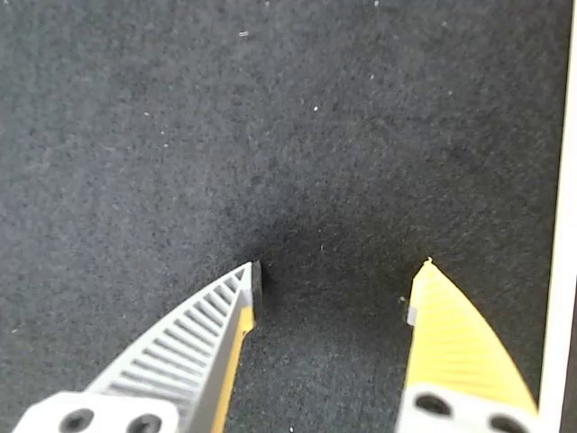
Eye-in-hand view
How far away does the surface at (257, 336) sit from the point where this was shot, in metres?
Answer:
approximately 0.162 m
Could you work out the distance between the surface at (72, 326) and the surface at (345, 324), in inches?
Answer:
approximately 4.4 in
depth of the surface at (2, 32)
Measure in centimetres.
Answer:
approximately 15.2 cm
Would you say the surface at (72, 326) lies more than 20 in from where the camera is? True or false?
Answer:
false
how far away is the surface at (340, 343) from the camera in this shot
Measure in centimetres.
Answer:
approximately 15.9 cm
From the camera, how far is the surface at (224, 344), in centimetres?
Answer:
approximately 10.2 cm
